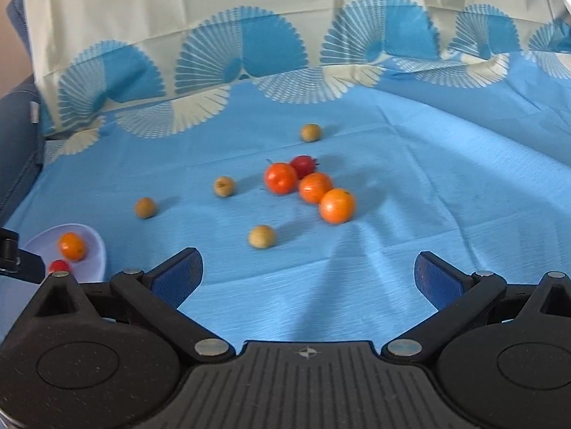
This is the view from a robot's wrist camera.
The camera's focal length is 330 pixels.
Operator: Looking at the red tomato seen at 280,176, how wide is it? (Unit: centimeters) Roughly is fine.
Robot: I'd put it at 4 centimeters.
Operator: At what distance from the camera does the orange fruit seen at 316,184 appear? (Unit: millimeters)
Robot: Estimated at 356 millimeters.
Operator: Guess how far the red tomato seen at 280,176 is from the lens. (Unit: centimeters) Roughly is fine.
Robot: Its depth is about 38 centimeters.
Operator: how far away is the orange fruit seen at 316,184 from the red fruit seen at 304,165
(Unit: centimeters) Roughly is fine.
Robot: They're about 5 centimeters apart.
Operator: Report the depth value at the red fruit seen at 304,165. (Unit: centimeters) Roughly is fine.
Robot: I'd say 40 centimeters.
